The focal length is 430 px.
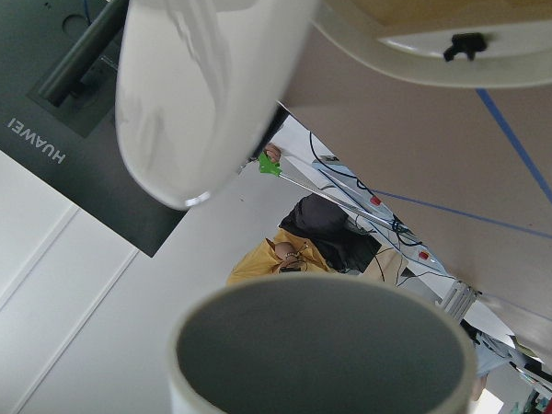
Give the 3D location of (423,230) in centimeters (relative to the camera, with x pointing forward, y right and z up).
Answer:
(86.5, 30.0, -4.8)

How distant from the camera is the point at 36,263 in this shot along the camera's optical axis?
2.373 metres

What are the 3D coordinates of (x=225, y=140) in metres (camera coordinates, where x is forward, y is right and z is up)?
(0.139, -0.016, 0.022)

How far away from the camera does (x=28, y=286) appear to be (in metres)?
2.375

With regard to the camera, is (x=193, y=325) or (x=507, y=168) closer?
(x=193, y=325)

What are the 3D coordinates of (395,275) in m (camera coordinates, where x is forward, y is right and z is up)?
(1.772, 0.496, -0.286)

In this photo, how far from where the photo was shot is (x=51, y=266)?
2.408 meters

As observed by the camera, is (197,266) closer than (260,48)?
No

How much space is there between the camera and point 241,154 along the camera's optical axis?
0.470 ft

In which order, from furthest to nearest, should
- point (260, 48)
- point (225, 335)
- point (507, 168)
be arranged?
point (507, 168) → point (225, 335) → point (260, 48)

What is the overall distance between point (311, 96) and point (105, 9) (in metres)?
0.347

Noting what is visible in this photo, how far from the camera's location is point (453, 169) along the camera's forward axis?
1.806 ft

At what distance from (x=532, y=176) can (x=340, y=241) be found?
1606 millimetres

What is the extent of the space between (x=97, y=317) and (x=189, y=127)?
273.2cm

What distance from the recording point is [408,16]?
0.176 m

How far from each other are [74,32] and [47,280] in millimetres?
2050

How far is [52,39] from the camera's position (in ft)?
2.401

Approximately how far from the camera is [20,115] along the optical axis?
0.713 meters

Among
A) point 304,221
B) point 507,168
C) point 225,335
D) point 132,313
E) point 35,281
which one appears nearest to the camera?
point 225,335

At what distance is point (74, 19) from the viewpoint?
2.439ft

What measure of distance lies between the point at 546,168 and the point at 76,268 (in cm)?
252.2

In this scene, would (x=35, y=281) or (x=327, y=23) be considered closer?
(x=327, y=23)

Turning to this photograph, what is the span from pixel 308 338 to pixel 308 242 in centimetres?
191.5
